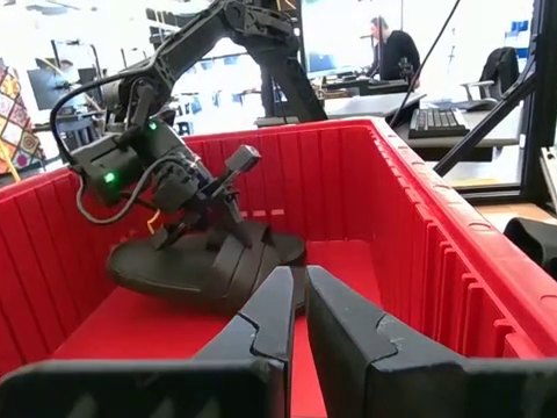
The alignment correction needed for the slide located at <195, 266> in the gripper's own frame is 0.096 m left and 0.173 m down.
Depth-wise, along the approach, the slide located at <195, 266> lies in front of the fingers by 0.332 m.
